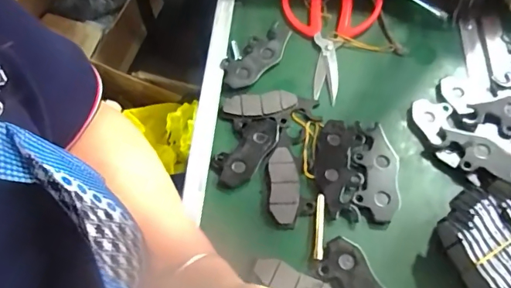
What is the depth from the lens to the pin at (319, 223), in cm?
37.8
